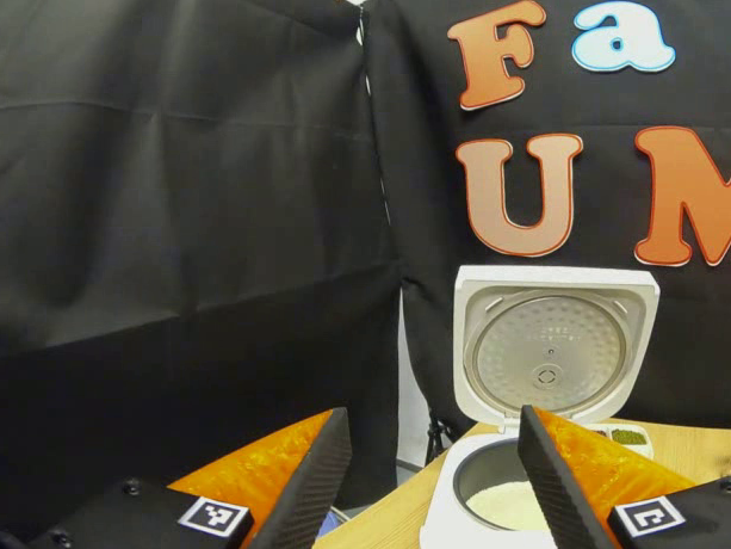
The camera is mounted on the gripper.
How much more remote from the camera is the spot at (528,154) than the spot at (209,205), in centimetres? approx. 11.7 cm
Depth ordering question: the spot at (138,445) in front of the spot at (283,405) relative to the camera? Yes or no? yes
For the log: distance between the spot at (722,431) and the spot at (138,445), in centimetres? approx. 116.1 cm
